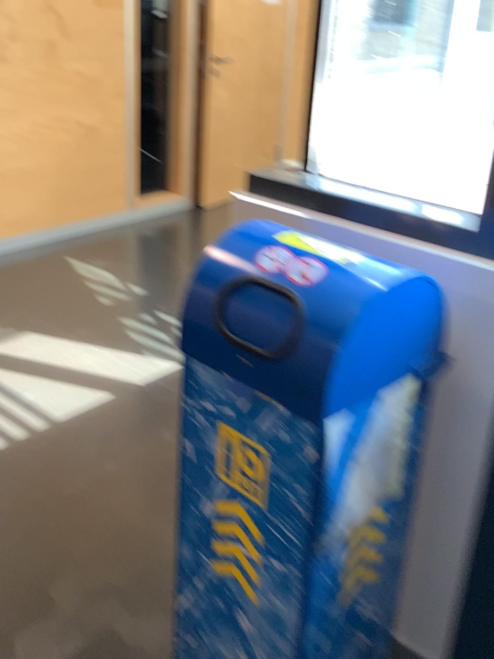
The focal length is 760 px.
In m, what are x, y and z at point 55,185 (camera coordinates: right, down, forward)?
(-1.16, -0.87, 4.51)

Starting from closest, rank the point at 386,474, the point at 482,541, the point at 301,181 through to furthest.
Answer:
the point at 482,541 → the point at 386,474 → the point at 301,181

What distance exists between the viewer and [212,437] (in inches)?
59.8

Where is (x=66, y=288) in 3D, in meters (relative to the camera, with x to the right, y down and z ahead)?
(-0.94, -0.21, 3.93)

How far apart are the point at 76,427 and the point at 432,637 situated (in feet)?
4.85

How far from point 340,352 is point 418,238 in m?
0.41

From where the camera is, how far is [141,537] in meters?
2.29

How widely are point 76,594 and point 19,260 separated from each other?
255 cm

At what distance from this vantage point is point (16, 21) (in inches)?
156

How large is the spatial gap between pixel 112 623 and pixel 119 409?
1020mm

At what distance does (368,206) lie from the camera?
1636 mm

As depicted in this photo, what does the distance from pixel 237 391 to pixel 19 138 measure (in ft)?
10.8

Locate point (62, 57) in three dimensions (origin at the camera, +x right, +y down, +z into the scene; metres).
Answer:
(-1.06, -1.57, 4.25)

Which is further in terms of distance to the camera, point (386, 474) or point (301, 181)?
point (301, 181)

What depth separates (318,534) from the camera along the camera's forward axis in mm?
1374

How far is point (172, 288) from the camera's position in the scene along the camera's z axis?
13.3 ft

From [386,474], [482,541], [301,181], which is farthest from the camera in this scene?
[301,181]

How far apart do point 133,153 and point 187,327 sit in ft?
11.9

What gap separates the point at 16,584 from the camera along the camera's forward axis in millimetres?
2087

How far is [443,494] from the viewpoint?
1.65m

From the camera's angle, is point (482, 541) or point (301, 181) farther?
point (301, 181)

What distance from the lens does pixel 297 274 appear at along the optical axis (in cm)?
137
